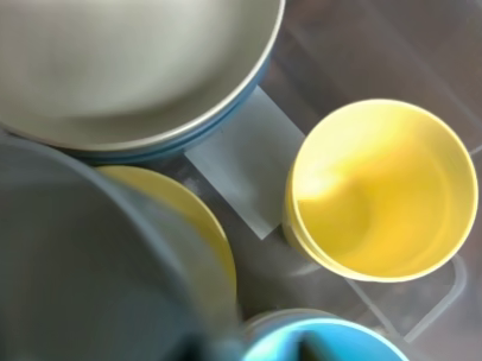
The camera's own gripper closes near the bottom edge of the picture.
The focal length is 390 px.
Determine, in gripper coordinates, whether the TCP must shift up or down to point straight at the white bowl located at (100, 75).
Shift up.
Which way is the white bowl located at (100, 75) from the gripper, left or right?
From what I can see, left.
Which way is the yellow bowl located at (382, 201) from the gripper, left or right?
From what I can see, right.
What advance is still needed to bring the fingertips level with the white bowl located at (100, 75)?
Still 176 millimetres.
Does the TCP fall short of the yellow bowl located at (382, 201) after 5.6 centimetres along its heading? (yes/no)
Yes
